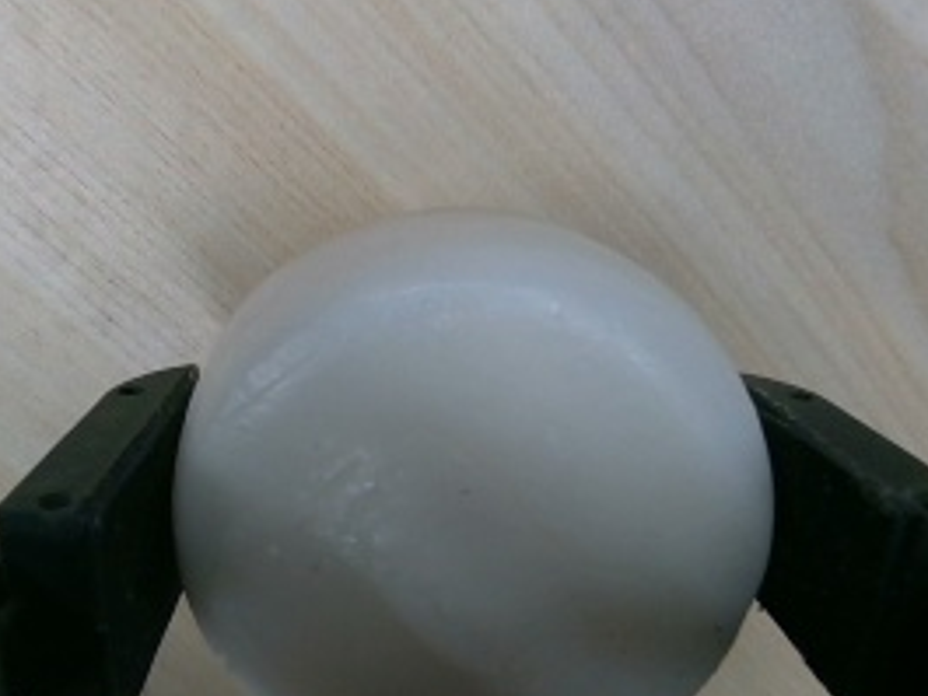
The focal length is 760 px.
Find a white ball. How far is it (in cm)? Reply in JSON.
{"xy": [474, 512], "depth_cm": 7.3}
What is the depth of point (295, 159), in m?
0.122
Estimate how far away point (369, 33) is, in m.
0.116
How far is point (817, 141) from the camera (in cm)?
12.2
